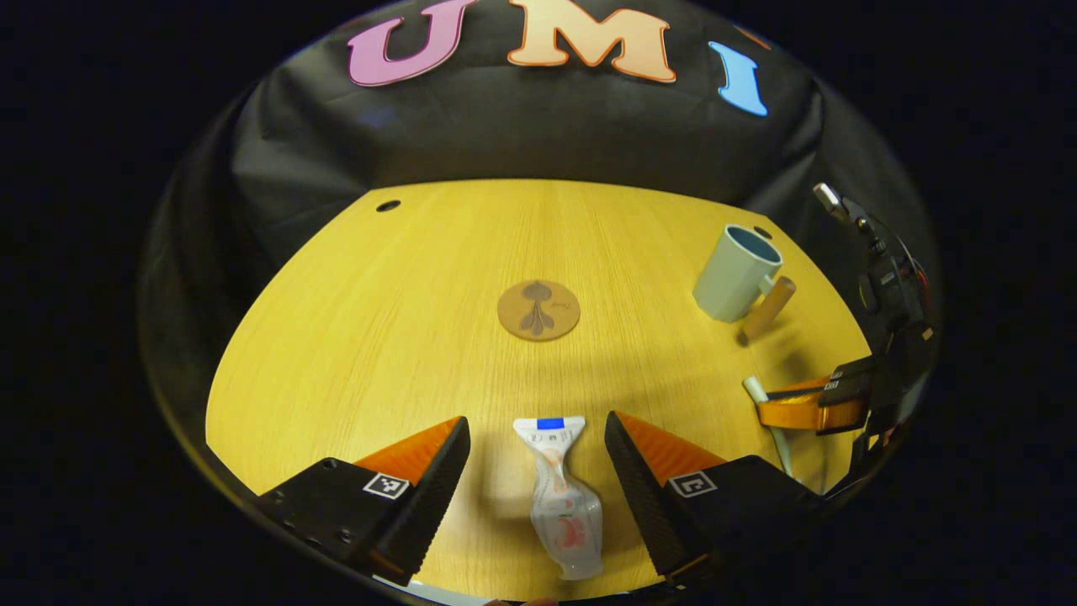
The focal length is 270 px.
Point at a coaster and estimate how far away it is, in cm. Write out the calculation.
Position in the image: (536, 305)
Edge pixels: (497, 310), (580, 310)
Apparent size = 580 - 497 = 83 px
Physical size ~ 8.2 cm
Distance from the camera = focal length * physical size / apparent size = 270 * 8.2 / 83 = 26.7 cm
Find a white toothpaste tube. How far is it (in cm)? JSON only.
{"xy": [566, 507], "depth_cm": 12.4}
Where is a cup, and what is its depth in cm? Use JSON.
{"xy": [745, 262], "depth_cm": 19.4}
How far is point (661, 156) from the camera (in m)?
0.471
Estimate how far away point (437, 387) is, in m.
0.204
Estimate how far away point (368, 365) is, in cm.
21.3
